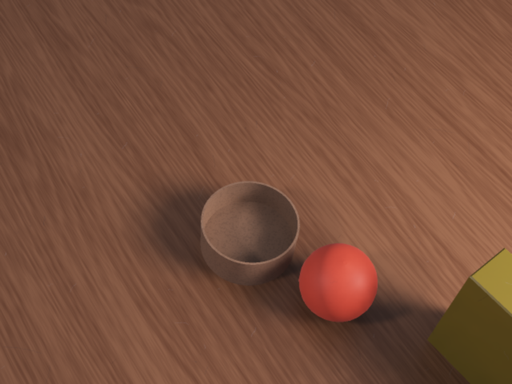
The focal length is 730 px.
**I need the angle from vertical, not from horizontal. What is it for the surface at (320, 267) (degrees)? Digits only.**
54

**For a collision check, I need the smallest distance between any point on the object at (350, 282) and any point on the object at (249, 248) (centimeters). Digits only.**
1.1

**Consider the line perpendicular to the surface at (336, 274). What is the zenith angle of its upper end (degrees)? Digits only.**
22

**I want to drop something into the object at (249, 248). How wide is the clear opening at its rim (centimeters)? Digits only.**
5.4

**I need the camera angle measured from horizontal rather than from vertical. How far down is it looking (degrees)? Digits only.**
55

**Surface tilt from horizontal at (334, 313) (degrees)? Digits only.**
81

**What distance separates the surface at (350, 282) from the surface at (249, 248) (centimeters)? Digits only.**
7.2

